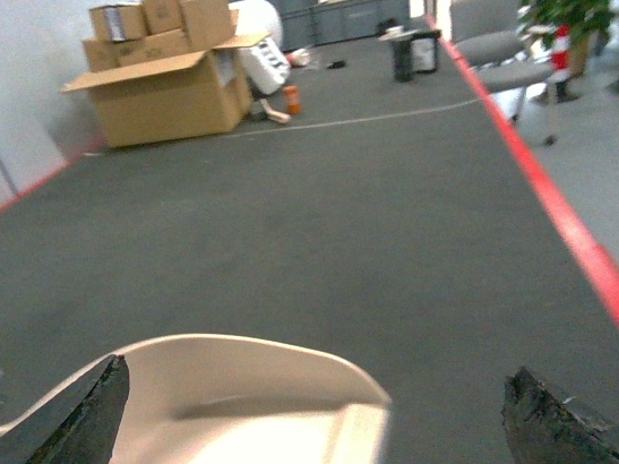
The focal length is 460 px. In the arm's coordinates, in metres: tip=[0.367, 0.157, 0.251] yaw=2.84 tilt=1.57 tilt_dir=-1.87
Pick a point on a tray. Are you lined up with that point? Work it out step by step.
Tray: at (242, 431)
Spot straight below the gripper: below the image
Offset right in the image ≈ -0.061 m
Offset up in the image ≈ 0.101 m
Image right, in the arm's axes = (cos(yaw), sin(yaw)) = (cos(2.84), sin(2.84)) = (-0.955, 0.297)
Image up, in the arm's axes = (-sin(yaw), cos(yaw)) = (-0.297, -0.955)
Move = offset right · image right + offset up · image up = -0.061 · (-0.955, 0.297) + 0.101 · (-0.297, -0.955) = (0.028, -0.115) m
Target = tip + move = (0.367, 0.157) + (0.028, -0.115) = (0.395, 0.042) m
Distance to move = √(0.028² + (-0.115)²) = 0.118 m
Lined up (within 0.02 m)? 0.118 ≥ 0.02, so no
